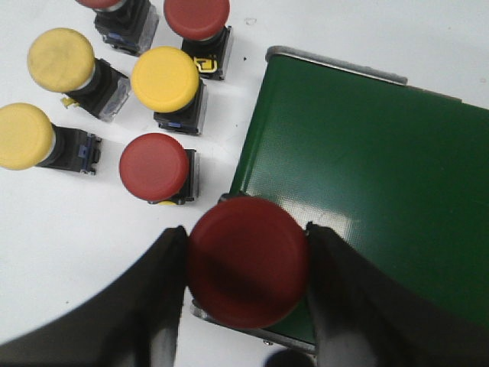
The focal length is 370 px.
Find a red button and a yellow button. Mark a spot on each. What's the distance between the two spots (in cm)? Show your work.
Red button: pixel (248, 263), depth ≈ 11.2 cm
Yellow button: pixel (59, 57), depth ≈ 21.4 cm
Offset in the image plane ≈ 14.0 cm
Depth offset = 21.4 - 11.2 = 10.2 cm
Straight-line distance = sqrt(offset in the image plane^2 + depth offset^2) = sqrt(14.0^2 + 10.2^2) = 17.3 cm
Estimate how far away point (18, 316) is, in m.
0.27
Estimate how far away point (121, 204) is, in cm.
27.9
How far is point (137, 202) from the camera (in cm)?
27.9
